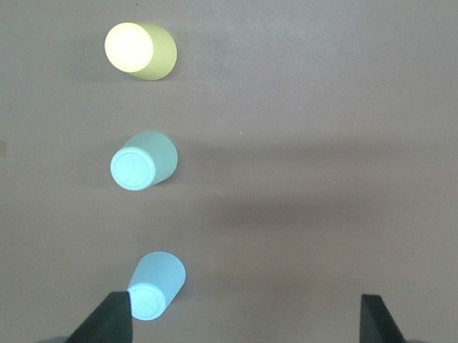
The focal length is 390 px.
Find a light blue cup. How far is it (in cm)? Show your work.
Pixel: (145, 162)
Opposite edges: (131, 137), (155, 184)
Apparent size = √((155 - 131)² + (184 - 137)²) = 53 px
True size ≈ 7.1 cm
Distance = focal length × true size / apparent size = 390 × 7.1 / 53 = 52.2 cm
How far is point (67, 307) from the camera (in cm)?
61.0
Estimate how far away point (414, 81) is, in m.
0.55
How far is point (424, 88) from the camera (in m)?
0.55
